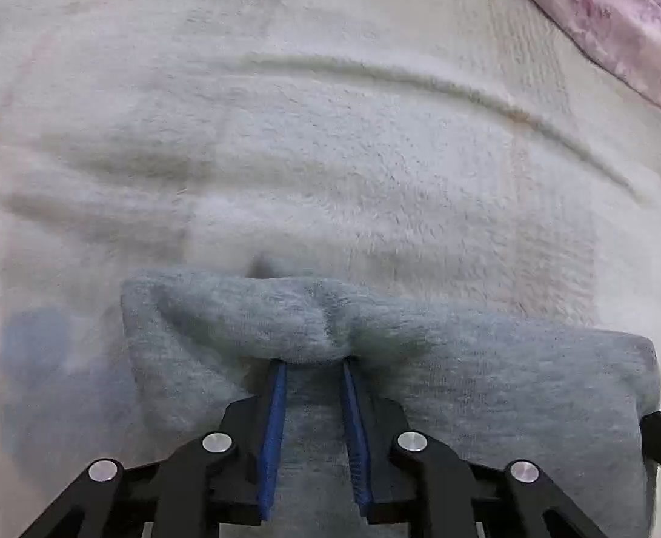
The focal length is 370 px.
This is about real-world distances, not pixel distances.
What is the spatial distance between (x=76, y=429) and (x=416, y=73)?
0.263m

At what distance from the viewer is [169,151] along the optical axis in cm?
16.2

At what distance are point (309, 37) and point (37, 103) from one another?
168 mm

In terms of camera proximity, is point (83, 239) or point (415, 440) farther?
point (83, 239)

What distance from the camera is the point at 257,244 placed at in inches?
6.32

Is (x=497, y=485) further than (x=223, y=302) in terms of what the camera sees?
No

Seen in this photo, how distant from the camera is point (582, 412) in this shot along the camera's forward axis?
5.15 inches

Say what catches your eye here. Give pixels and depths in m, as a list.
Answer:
- cream blanket [313, 145]: 0.174 m
- grey garment [465, 393]: 0.127 m

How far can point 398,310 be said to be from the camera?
0.125 m

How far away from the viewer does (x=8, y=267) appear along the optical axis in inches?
5.41

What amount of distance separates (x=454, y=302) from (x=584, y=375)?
0.075m

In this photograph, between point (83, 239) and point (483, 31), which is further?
point (483, 31)

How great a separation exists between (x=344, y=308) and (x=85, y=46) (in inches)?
8.81

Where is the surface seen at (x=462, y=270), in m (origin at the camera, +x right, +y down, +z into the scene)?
(0.065, 0.001, 0.174)

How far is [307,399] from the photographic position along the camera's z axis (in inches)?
5.13

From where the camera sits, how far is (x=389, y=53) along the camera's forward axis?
7.60 inches

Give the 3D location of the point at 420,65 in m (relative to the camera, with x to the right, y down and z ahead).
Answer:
(0.055, -0.122, 0.195)

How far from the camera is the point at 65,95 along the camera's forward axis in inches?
6.16
